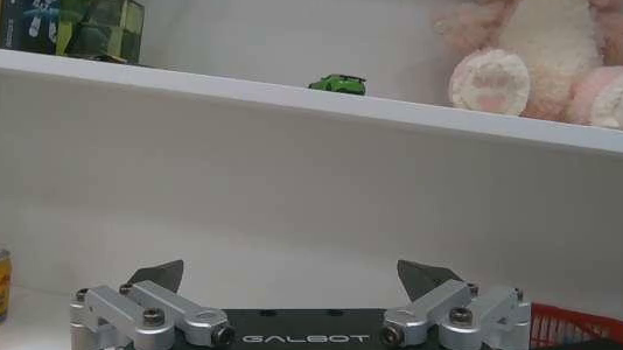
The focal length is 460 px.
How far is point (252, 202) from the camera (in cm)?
66.4
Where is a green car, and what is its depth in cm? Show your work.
Pixel: (337, 82)
Edges: (318, 80), (365, 86)
Apparent size = sqrt((365 - 318)^2 + (86 - 80)^2) = 47 px
Actual size: about 4.9 cm
Distance from the camera = focal length * actual size / apparent size = 460 * 4.9 / 47 = 48.0 cm
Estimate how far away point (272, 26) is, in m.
0.642
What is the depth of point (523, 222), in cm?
62.0
